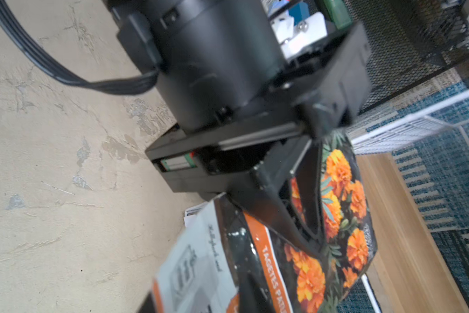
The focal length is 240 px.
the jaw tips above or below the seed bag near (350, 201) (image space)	below
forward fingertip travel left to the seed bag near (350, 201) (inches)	2.6
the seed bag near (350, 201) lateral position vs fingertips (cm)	right by 9.5
